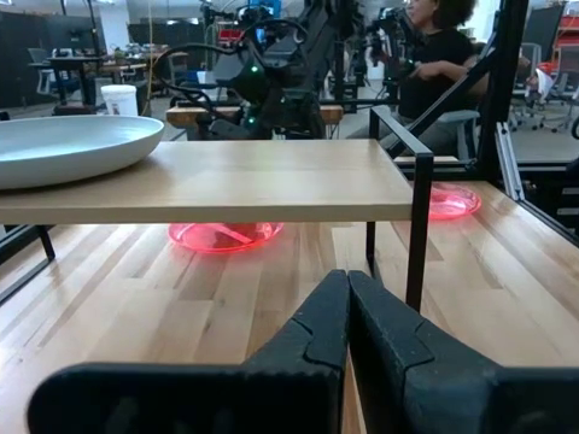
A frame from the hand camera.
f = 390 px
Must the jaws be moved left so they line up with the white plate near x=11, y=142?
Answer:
Yes
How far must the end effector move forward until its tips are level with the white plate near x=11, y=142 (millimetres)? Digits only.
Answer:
277
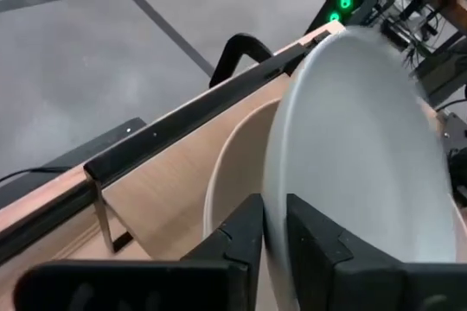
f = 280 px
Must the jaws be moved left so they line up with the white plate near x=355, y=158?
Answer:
No
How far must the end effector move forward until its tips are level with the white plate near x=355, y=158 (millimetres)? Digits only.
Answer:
68
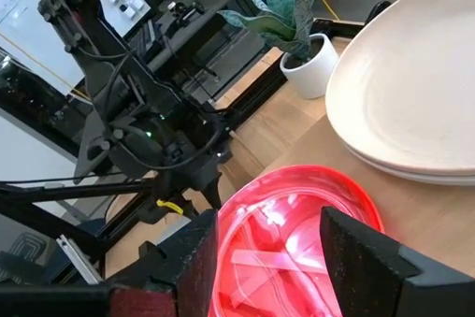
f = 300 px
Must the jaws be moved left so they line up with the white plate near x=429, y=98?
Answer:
No
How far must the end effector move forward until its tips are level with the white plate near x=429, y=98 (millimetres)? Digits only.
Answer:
147
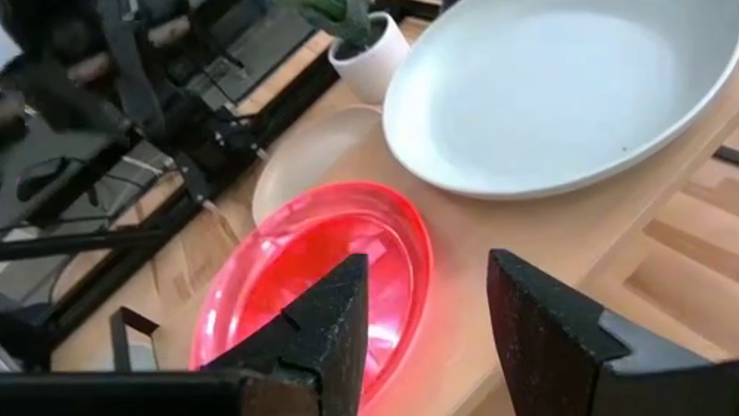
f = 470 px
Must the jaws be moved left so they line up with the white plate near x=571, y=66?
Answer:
No
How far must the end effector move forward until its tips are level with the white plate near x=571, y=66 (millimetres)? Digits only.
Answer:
207
